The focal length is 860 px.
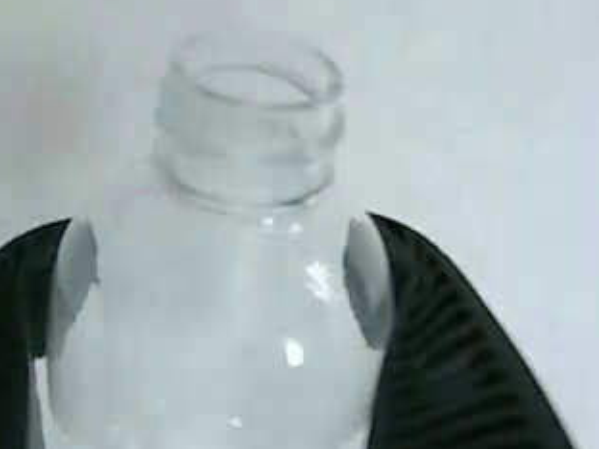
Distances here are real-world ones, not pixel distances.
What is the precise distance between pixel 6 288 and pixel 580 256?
14.7 centimetres

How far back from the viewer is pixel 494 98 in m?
0.196

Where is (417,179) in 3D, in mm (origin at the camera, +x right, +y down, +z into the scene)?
(27, -10, 201)

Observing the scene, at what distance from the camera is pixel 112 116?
183 mm

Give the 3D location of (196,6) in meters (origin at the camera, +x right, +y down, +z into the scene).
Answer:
(-0.021, -0.046, 0.177)

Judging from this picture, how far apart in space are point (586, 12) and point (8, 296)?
0.139 meters

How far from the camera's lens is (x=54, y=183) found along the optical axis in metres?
0.185

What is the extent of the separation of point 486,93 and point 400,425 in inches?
4.53

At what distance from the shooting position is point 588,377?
9.12 inches

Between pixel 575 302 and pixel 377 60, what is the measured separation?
0.270 feet

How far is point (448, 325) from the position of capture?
0.366 ft

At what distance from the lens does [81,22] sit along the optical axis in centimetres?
17.5

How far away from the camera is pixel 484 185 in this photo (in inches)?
8.04

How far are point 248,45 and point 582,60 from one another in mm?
75

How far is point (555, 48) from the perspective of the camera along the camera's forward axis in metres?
0.193

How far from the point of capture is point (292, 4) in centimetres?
18.0

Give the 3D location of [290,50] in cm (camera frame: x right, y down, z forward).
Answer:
(-0.2, -3.7, 18.4)

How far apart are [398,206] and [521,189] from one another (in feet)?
0.096
